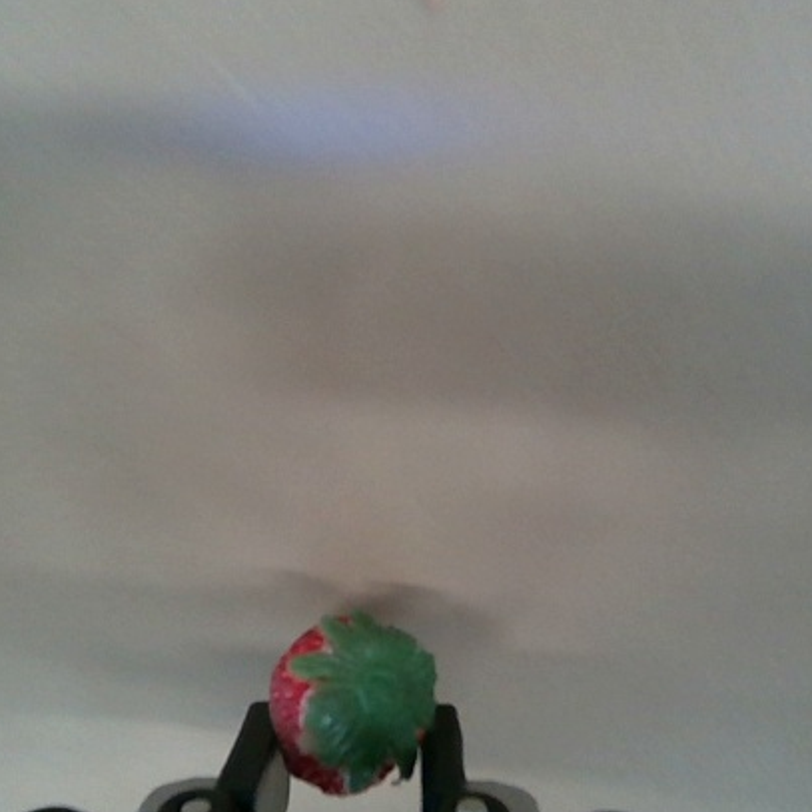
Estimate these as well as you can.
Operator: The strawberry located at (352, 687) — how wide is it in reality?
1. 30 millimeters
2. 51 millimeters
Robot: 1.
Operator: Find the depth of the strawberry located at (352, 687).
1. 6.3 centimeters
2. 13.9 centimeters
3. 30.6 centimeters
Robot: 2.
